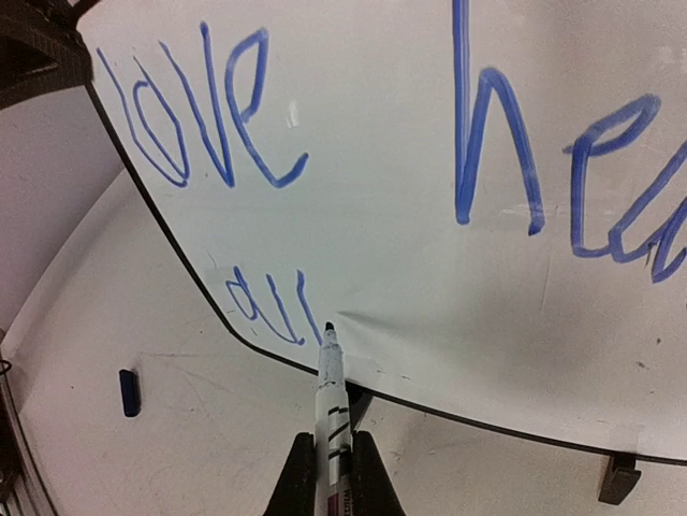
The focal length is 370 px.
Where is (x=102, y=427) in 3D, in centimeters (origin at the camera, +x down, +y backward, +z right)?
(14.9, -25.9, -20.6)

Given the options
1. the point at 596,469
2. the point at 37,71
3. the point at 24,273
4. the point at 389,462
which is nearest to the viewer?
the point at 389,462

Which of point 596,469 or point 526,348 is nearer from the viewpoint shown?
point 526,348

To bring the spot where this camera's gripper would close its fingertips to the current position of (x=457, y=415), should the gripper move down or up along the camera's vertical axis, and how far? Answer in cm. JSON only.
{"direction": "down", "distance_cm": 2.9}

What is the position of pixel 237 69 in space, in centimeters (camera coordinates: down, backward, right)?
(-5.2, -9.1, -2.7)

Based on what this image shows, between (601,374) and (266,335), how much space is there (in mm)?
168

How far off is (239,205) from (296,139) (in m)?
0.04

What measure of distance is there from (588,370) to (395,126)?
10.4 centimetres

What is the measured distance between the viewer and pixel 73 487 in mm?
232

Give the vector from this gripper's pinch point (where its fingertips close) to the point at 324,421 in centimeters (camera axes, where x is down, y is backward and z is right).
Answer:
(-0.6, -0.3, -0.5)

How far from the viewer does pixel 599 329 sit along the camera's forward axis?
0.298 feet

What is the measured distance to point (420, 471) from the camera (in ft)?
0.57

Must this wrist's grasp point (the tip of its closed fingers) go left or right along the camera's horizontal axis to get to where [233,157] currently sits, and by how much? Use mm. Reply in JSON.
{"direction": "left", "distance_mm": 36}

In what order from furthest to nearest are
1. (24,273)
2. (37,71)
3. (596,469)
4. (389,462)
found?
(24,273)
(596,469)
(37,71)
(389,462)

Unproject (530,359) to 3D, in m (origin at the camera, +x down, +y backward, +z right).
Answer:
(0.035, -0.115, 0.069)

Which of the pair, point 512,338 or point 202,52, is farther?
point 512,338

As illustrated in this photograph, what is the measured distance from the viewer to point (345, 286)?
0.14m

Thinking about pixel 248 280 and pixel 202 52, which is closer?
pixel 202 52

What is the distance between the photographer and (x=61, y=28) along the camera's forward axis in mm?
97

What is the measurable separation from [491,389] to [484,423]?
1.50 inches

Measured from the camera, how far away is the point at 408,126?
0.269ft

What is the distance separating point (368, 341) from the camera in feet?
0.51

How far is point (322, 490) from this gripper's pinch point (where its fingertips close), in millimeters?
18

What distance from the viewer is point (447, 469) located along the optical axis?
17.1 cm

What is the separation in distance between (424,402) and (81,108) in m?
0.58

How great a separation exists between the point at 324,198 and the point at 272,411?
167 millimetres

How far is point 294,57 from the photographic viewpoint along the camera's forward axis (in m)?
0.08
